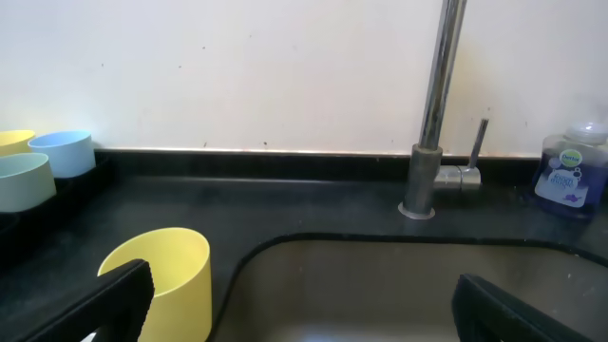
Is the spot at <520, 319> farther from the camera than the blue soap bottle at <572, 171>?
no

How much distance separates the camera from the spot at <309, 231>?
roughly 38.8 cm

Of the two, the spot at <387, 18> and the spot at <105, 314>, which is closest to the camera?
the spot at <105, 314>

What depth does the camera see the spot at <338, 196> at?
roughly 46.7 cm

Distance of the blue soap bottle at <572, 171> relative to the spot at <309, 231>?
roughly 35.5 cm

